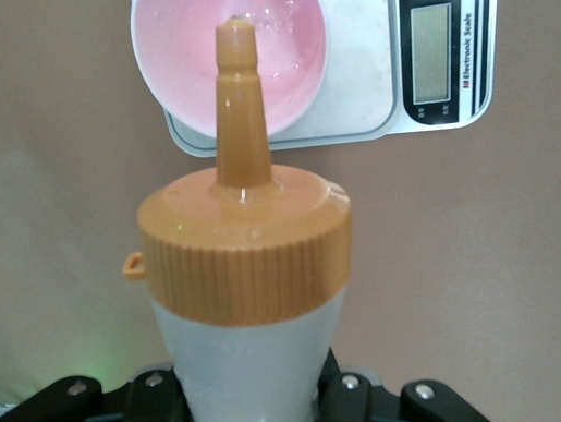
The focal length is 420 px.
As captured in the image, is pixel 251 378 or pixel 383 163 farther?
pixel 383 163

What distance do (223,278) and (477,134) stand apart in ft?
0.808

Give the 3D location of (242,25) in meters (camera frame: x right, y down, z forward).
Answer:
(-0.008, -0.039, 0.087)

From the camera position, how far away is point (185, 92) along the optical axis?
18.0 cm

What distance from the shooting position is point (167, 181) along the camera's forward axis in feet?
1.103

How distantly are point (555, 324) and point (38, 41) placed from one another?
450mm

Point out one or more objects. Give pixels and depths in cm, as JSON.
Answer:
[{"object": "sauce", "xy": [244, 290], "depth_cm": 8.5}, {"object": "pink cup", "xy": [184, 39], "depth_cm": 18.7}]

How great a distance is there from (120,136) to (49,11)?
0.095 meters

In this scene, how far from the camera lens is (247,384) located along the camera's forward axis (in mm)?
100

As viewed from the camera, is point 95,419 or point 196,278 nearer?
point 196,278

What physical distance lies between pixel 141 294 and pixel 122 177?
124 millimetres

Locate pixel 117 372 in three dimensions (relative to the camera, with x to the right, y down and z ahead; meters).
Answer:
(-0.178, 0.175, 0.469)

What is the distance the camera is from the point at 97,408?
0.111 meters

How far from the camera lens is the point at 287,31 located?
0.224 meters

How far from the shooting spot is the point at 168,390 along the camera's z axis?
11.4cm

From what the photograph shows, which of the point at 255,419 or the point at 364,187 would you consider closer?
the point at 255,419

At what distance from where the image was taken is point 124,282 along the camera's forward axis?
0.399 metres

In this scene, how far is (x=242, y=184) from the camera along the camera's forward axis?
9.8 centimetres
